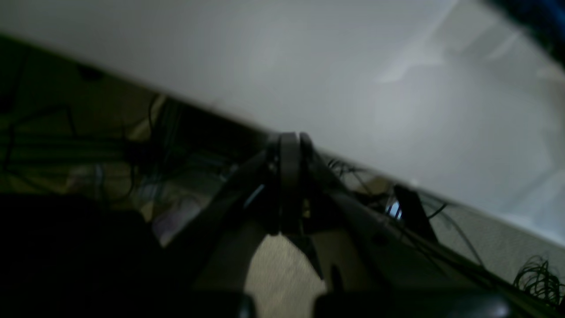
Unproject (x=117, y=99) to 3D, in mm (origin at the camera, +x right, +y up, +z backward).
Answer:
(-452, 166, -634)

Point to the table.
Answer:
[308,66]

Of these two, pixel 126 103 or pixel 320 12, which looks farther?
pixel 126 103

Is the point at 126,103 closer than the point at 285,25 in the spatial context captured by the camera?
No

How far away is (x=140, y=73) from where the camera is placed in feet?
0.450

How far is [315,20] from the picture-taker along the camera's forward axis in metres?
0.134

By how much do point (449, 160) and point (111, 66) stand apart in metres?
0.200

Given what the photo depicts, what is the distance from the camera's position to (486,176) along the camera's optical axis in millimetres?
134

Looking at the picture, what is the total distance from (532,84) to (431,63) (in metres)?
0.058

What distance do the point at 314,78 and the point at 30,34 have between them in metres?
0.171

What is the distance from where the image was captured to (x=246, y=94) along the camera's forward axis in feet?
0.444

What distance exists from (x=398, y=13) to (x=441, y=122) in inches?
2.56

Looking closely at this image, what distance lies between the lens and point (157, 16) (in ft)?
0.450

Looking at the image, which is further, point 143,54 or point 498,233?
point 498,233

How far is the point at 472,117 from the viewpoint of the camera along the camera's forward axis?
5.14 inches

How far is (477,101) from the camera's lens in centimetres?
13.0

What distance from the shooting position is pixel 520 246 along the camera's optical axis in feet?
2.824

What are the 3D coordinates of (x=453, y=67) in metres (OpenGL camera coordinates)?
(0.091, 0.052, -0.130)
